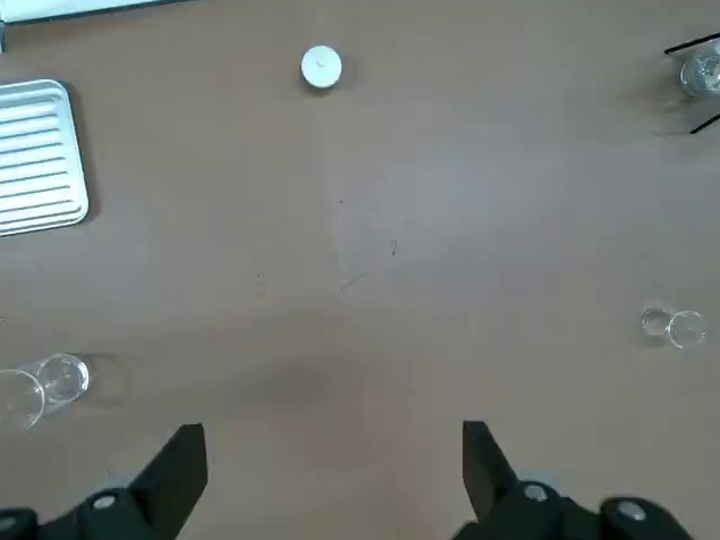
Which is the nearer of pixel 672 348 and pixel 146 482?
pixel 146 482

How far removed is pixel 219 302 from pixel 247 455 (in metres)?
0.227

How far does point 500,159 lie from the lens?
610mm

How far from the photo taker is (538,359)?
625 millimetres

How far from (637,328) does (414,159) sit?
40.1 centimetres

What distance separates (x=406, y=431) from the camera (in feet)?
2.072

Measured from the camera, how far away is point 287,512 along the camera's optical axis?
63.9cm

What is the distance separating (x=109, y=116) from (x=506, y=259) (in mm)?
589

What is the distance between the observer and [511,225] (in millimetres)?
615

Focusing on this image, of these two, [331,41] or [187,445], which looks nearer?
[187,445]

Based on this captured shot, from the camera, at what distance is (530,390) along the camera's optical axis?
24.72 inches

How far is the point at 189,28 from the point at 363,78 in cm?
24.8

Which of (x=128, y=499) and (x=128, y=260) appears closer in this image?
(x=128, y=499)

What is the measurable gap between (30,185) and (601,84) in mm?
808

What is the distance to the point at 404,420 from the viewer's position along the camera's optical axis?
2.069ft

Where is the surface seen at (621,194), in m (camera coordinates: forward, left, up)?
(0.612, -0.368, 0.106)

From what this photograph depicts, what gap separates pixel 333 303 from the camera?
62.1 centimetres

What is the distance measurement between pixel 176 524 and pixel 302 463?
560 mm

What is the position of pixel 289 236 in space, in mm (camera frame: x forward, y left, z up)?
(616, 98, 47)

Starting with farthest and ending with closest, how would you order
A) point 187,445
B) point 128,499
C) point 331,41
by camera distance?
point 331,41 > point 187,445 > point 128,499

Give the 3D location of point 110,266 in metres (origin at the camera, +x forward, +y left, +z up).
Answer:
(0.619, 0.353, 0.006)

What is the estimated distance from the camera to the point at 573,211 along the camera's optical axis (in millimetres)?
613

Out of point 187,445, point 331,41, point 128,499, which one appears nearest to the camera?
point 128,499
